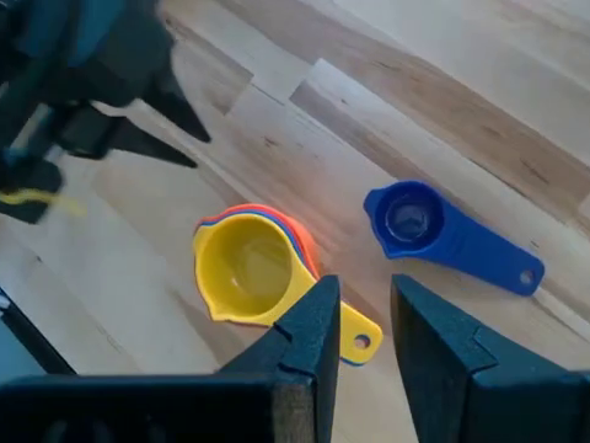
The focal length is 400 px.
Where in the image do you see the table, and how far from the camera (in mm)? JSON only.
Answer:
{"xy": [176, 332], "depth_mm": 356}

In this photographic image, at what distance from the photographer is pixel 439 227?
0.901 ft

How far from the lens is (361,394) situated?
11.87 inches

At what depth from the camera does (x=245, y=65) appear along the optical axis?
13.96 inches

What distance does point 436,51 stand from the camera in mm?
302

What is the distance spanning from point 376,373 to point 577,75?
264mm

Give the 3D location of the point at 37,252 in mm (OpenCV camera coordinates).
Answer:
(-252, 31, 413)

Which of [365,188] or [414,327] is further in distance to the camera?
[365,188]

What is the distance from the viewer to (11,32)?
19.5 centimetres

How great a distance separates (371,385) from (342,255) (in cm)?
10.2

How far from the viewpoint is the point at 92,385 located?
0.117 feet

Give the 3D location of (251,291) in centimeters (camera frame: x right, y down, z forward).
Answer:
(-3.2, 5.3, 30.8)

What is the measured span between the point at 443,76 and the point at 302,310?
279 mm

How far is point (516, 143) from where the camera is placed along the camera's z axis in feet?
0.914

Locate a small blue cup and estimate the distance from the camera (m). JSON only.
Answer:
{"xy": [409, 222], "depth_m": 0.293}

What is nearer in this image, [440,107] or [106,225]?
[440,107]

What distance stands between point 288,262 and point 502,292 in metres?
0.159

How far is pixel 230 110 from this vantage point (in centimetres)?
35.6

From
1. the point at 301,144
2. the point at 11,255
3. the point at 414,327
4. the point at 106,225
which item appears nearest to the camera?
the point at 414,327
